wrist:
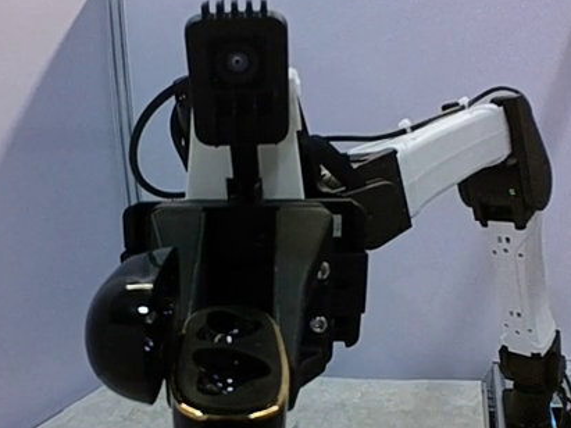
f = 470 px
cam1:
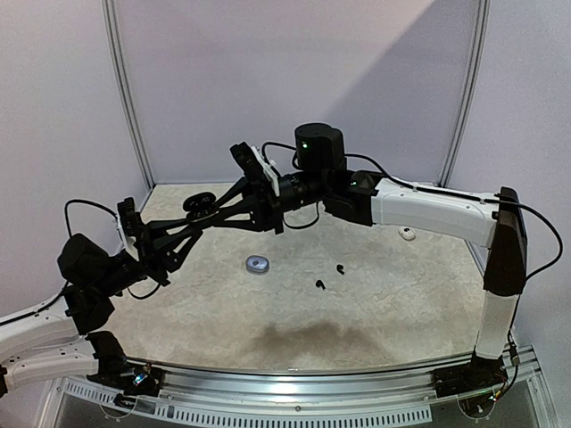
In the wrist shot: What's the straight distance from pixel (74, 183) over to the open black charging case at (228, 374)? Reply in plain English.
Around 86.5 centimetres.
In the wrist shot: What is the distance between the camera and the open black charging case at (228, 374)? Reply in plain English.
Estimated at 8.5 centimetres.
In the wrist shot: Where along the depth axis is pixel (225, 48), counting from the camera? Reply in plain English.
It's 15.6 centimetres away.
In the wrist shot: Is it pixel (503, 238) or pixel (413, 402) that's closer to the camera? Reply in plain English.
Closer: pixel (503, 238)
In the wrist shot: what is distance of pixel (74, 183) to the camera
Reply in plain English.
Around 84.9 centimetres.
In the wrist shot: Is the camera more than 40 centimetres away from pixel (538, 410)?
yes
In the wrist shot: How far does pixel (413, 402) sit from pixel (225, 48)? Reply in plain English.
It comes to 70.2 centimetres.
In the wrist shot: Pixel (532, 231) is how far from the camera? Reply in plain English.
47.2 centimetres.
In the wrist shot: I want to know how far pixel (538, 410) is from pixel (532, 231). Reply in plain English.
approx 26.7 centimetres
